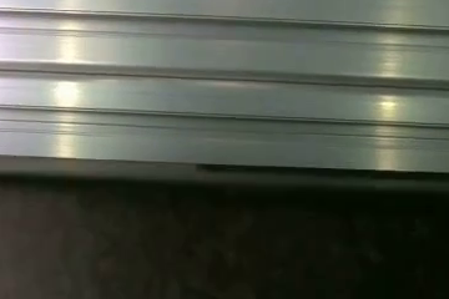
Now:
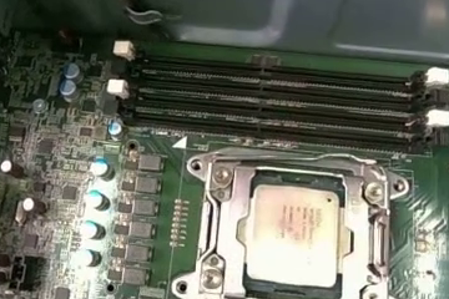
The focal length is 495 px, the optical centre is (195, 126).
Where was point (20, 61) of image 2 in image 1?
out of view
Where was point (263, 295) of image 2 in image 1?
out of view
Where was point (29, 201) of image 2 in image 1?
out of view
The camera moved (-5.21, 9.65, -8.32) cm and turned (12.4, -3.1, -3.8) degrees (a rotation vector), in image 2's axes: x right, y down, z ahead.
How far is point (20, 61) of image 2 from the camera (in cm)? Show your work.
Match in image 1: out of view, so can't triangulate
Depth ≈ 25.6 cm
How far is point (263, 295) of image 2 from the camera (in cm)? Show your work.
Match in image 1: out of view, so can't triangulate
Depth ≈ 21.6 cm
